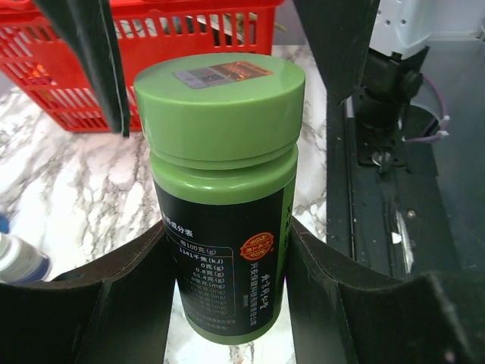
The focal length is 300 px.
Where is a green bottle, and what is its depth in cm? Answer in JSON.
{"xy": [221, 113], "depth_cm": 6.9}
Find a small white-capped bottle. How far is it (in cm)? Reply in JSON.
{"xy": [24, 265], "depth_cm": 36.0}
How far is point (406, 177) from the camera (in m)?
0.435
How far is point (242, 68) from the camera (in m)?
0.088
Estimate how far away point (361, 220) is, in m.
0.406
